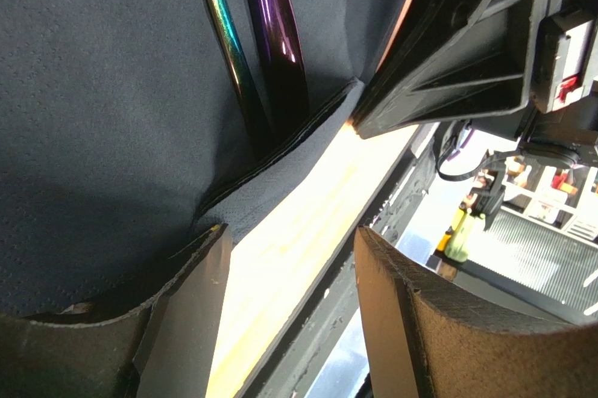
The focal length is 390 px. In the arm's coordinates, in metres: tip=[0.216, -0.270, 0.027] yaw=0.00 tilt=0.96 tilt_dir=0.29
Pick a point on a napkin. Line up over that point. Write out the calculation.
Napkin: pixel (37, 100)
Where the gripper would land: (250, 213)
Offset right in the picture ≈ -0.059 m
Offset up in the picture ≈ 0.071 m
Picture right, in the arm's axes = (cos(yaw), sin(yaw)) = (cos(0.00), sin(0.00)) = (1.000, 0.000)
Picture up, in the arm's axes = (-sin(yaw), cos(yaw)) = (0.000, 1.000)
Move = offset right × picture right + offset up × picture up = -0.059 × (1.000, 0.000) + 0.071 × (0.000, 1.000) = (-0.059, 0.071) m
New position = tip + move = (0.216, -0.270) + (-0.059, 0.071) = (0.157, -0.199) m
Distance to move = √((-0.059)² + 0.071²) = 0.092 m
Lined up before the move (within 0.02 m)? 0.092 ≥ 0.02, so no
